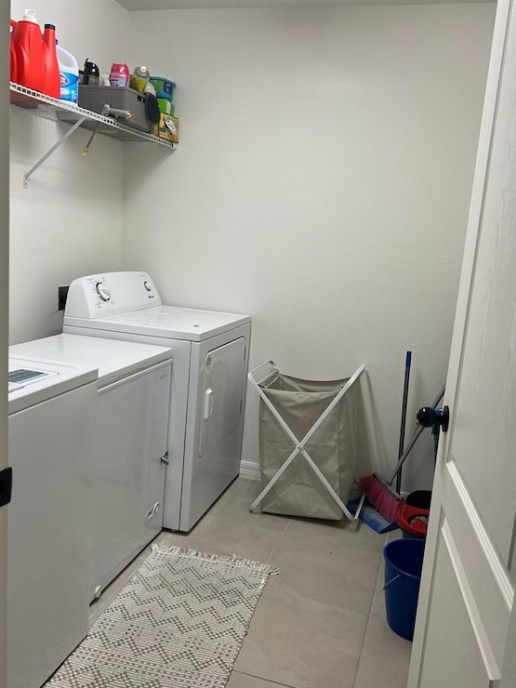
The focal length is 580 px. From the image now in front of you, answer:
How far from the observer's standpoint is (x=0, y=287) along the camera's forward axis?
83 centimetres

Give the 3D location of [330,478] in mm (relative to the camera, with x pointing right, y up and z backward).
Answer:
(349, -646, -2779)

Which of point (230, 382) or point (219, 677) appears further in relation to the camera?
point (230, 382)

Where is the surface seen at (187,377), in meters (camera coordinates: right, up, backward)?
(-0.30, -0.14, -2.50)

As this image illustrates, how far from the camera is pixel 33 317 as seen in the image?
8.54 feet

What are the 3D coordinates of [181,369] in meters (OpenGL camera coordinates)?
(-0.33, -0.11, -2.50)

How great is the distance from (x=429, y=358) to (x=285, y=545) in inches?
45.3

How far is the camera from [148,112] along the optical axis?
8.99 feet

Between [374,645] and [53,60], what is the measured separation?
2.42 metres

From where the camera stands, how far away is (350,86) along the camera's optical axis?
9.21ft

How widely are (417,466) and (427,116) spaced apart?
174 centimetres

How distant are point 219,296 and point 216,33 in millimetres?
1333

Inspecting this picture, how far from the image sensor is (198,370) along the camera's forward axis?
2493mm

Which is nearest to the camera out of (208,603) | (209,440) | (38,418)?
(38,418)

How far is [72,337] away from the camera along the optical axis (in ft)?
8.48

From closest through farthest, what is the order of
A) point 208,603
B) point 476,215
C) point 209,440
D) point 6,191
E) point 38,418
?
point 6,191 → point 476,215 → point 38,418 → point 208,603 → point 209,440

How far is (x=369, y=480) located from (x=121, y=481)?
54.7 inches

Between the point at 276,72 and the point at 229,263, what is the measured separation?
98 cm

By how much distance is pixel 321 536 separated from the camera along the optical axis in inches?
106

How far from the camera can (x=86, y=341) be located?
250 centimetres

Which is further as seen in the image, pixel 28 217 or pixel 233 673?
pixel 28 217

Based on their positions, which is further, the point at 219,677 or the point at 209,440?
the point at 209,440

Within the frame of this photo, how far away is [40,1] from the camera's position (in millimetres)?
2389
